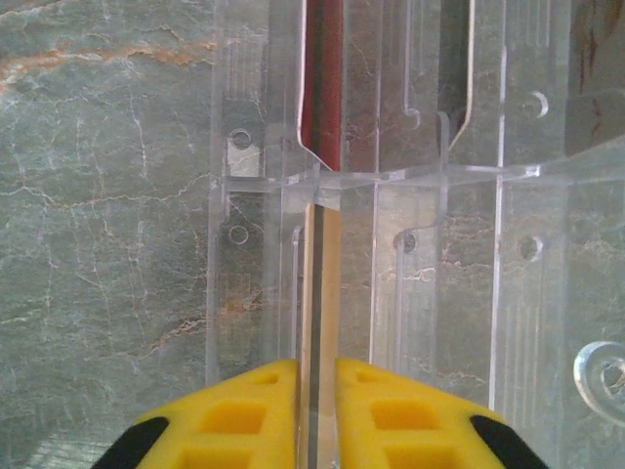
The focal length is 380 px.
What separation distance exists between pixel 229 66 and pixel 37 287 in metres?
0.107

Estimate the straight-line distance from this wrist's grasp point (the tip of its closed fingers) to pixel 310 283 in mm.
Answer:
22

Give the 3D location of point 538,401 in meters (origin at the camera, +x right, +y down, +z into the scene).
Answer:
(0.105, 0.080, 0.179)

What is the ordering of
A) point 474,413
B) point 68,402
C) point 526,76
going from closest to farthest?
point 474,413 → point 68,402 → point 526,76

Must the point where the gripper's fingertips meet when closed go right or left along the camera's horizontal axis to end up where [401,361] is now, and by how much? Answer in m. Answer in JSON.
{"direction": "right", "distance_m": 0.036}

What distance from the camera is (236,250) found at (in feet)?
0.488

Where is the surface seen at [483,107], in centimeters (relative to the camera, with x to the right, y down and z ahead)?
(7.4, -5.5, 16.8)

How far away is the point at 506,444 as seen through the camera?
0.056 meters

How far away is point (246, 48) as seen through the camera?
5.81 inches

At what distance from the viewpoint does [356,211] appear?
0.154m

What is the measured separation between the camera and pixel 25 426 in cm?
13.6

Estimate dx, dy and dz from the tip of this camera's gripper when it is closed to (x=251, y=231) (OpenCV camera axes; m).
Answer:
(-0.026, -0.035, 0.056)

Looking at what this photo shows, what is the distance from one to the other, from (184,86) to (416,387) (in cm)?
13.0

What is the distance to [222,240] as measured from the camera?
147mm

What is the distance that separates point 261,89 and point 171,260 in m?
0.075

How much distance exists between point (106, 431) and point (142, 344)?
35 mm

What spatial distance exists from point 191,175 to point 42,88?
5.9cm

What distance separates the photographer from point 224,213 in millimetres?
147

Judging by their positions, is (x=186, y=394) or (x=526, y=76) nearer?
(x=186, y=394)

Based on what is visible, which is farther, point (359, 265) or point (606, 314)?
point (606, 314)

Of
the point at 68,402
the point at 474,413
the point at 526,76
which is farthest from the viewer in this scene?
the point at 526,76

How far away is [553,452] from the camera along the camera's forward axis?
0.181m

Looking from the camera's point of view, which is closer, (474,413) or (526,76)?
(474,413)

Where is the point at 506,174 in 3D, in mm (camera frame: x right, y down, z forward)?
(86, -26, 171)

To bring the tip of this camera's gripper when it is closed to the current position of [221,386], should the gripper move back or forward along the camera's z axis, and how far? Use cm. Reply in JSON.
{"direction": "back", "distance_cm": 1.8}

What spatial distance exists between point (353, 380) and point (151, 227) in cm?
10.0

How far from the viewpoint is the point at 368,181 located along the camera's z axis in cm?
15.5
